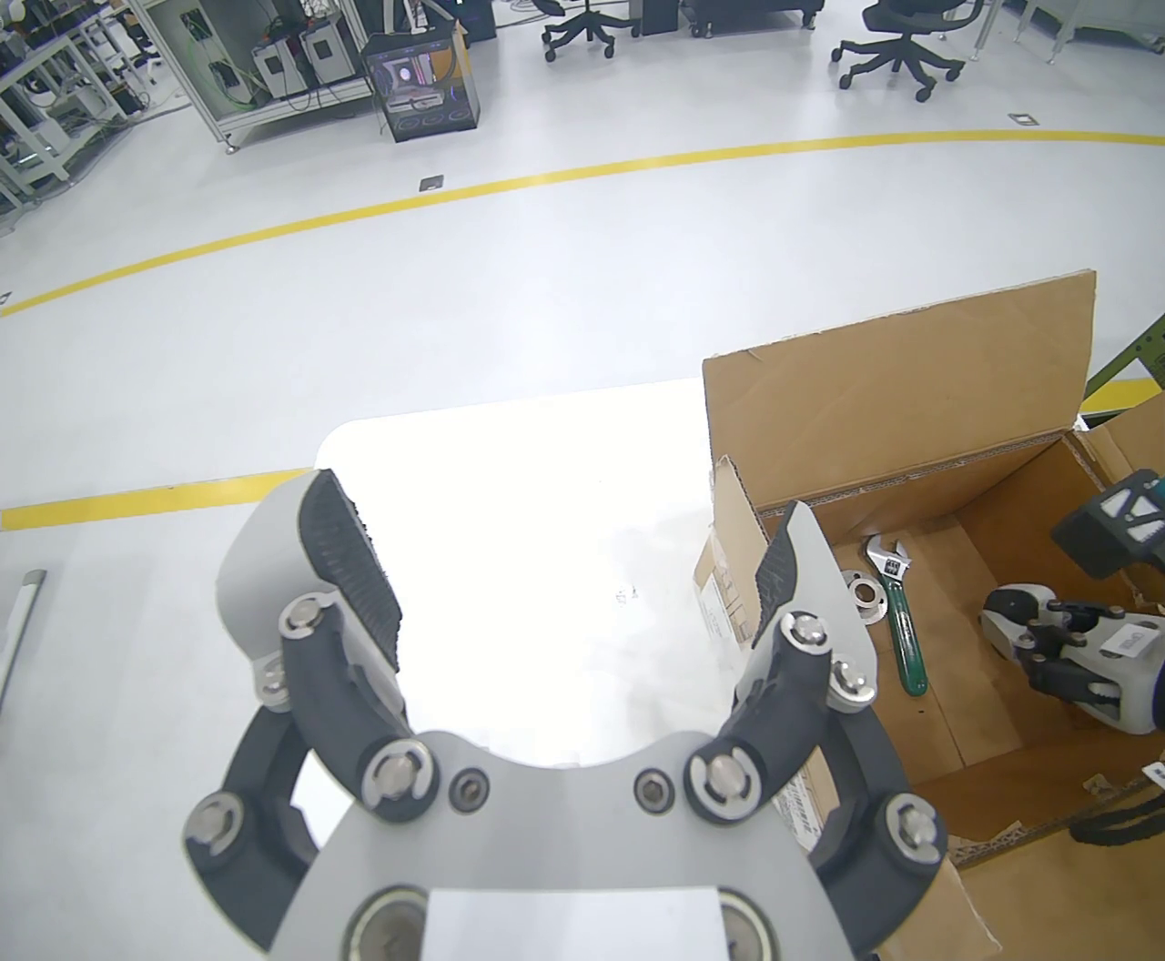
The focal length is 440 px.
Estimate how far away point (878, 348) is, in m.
0.290
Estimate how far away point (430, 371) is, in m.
1.461
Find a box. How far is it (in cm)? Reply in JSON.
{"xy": [928, 429], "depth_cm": 31.0}
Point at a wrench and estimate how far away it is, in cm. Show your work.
Pixel: (892, 565)
Endpoints: (885, 547), (925, 692)
Apparent span = sqrt((925 - 885)^2 + (692 - 547)^2) = 150 px
Actual span ≈ 14.0 cm
Depth = focal length * actual span / apparent span = 440 * 14.0 / 150 = 41.1 cm
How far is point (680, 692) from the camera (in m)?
0.418
